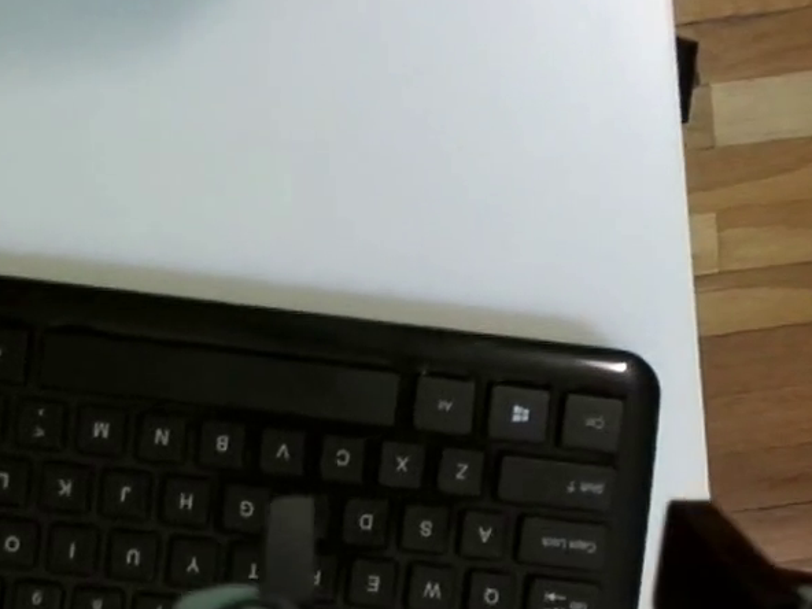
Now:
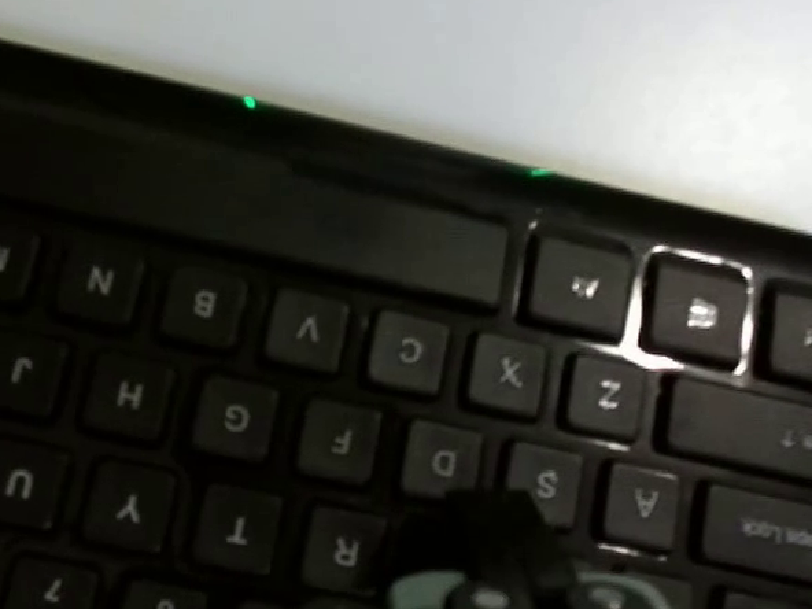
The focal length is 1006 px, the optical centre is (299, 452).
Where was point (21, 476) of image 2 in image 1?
[133, 553]
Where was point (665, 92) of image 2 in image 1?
[506, 251]
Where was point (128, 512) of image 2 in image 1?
[192, 566]
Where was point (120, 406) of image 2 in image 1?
[181, 508]
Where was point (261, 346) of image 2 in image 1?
[256, 464]
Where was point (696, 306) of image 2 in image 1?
[516, 410]
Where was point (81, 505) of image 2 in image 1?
[167, 564]
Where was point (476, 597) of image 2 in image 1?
on the gripper
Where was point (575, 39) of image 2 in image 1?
[444, 221]
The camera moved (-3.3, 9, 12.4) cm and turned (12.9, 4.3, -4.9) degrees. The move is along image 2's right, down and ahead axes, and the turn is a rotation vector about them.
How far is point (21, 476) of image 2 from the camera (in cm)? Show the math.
Same point in image 1: (133, 553)
Lens distortion: small
With the camera's turn undone = (133, 553) rotated by (-12.9, -4.3, 4.9) degrees = (25, 775)
Shift in y = 775 - 476 = 299 px
Pixels from centre = 775 - 452 = 323 px
Depth = (focal length × move down - pixels from centre × move ahead) / shift = (1006 × 9 - 323 × 12.4) / 299 = (9054 - 4005.2) / 299 = 5048.8 / 299 = 16.9 cm
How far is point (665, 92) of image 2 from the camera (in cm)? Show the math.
Same point in image 1: (506, 251)
Lens distortion: small
With the camera's turn undone = (506, 251) rotated by (-12.9, -4.3, 4.9) degrees = (432, 496)
Shift in y = 496 - 92 = 404 px
Pixels from centre = 496 - 452 = 44 px
Depth = (focal length × move down - pixels from centre × move ahead) / shift = (1006 × 9 - 44 × 12.4) / 404 = (9054 - 545.6) / 404 = 8508.4 / 404 = 21.1 cm
